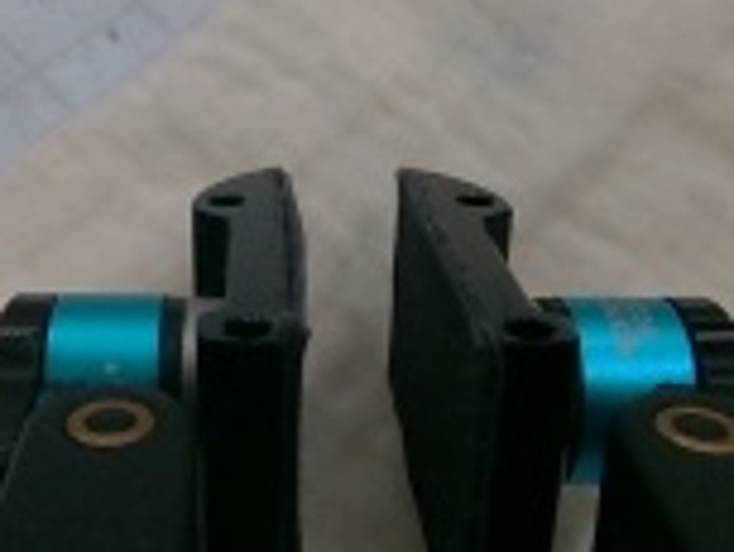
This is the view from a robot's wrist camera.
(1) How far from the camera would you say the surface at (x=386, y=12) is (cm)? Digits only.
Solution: 14.6
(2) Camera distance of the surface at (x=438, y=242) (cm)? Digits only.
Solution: 9.1
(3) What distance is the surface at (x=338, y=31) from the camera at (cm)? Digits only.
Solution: 14.3
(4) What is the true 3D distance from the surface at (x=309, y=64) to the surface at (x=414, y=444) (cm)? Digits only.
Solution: 6.2
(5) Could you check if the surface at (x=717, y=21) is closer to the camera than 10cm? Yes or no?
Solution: no
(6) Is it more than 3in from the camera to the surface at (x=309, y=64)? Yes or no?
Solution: yes
